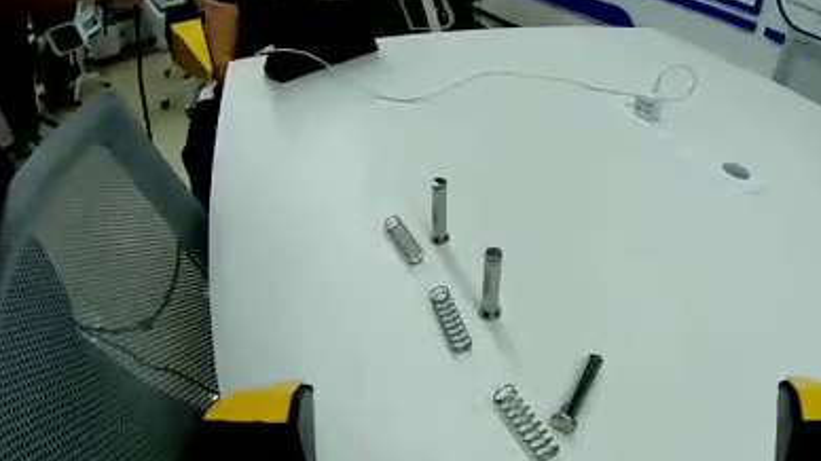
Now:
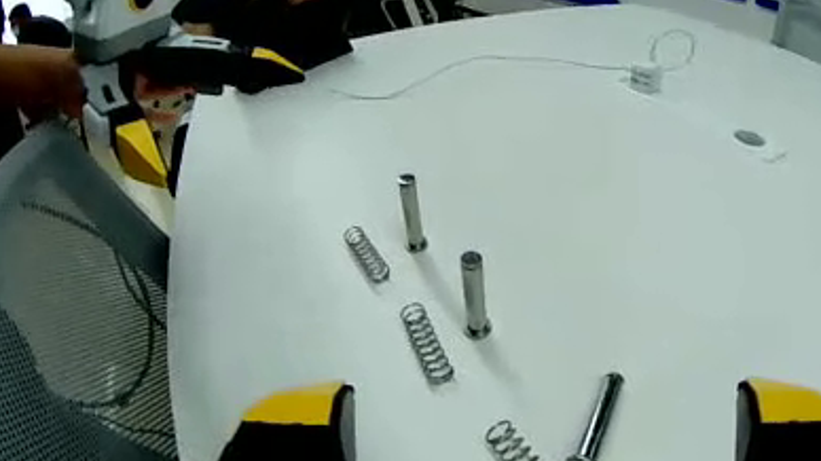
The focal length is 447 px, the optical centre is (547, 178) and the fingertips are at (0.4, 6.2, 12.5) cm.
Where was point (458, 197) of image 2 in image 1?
[477, 200]
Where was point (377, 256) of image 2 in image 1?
[414, 243]
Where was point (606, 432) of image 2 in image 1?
[584, 399]
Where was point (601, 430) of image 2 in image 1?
[581, 397]
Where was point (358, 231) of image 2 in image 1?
[397, 220]
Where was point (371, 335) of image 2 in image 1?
[403, 310]
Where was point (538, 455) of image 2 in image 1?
[534, 413]
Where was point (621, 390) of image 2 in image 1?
[600, 368]
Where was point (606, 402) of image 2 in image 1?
[586, 376]
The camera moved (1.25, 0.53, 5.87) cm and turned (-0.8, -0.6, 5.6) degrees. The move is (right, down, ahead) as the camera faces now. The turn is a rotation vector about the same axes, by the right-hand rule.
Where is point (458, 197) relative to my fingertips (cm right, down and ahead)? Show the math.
Match in image 1: (477, 200)
Lens distortion: small
Without the rotation = (477, 200) rotated by (0.8, 0.6, -5.6) degrees = (484, 200)
Disparity in x = 484 - 458 = 26 px
Pixels from centre = 484 - 547 = -63 px
Depth = (focal length * move right - pixels from centre * move ahead) / disparity = (447 * 1.25 - (-63) * 5.87) / 26 = (558.75 - (-369.81)) / 26 = 928.56 / 26 = 35.7 cm
Right of the camera ≈ -7.3 cm
Down from the camera ≈ 1.5 cm
From the fingertips = (right, down, depth) - fingertips = (-7.3, 1.5, 35.7) - (0.4, 6.2, 12.5) = (-7.7, -4.7, 23.2) cm
Between the fingers? no
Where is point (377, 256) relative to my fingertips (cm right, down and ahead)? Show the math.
Match in image 1: (414, 243)
Lens distortion: too large to triangulate
Depth ≈ 28.8 cm
Right of the camera ≈ -11.7 cm
Down from the camera ≈ 5.4 cm
From the fingertips = (right, down, depth) - fingertips = (-11.7, 5.4, 28.8) - (0.4, 6.2, 12.5) = (-12.1, -0.8, 16.3) cm
Between the fingers? no
